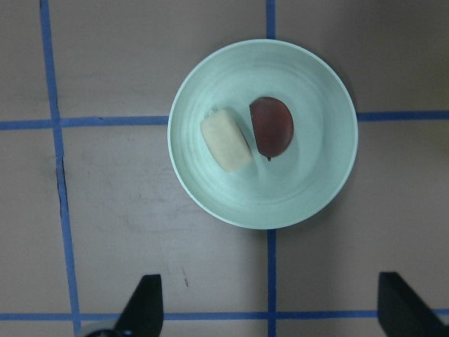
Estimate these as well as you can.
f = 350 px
What is the depth value of the light green plate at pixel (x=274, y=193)? Estimated at 38.8cm.
Relative to my fingertips, how far to the side is the light green plate? Something like 2.5cm to the right.
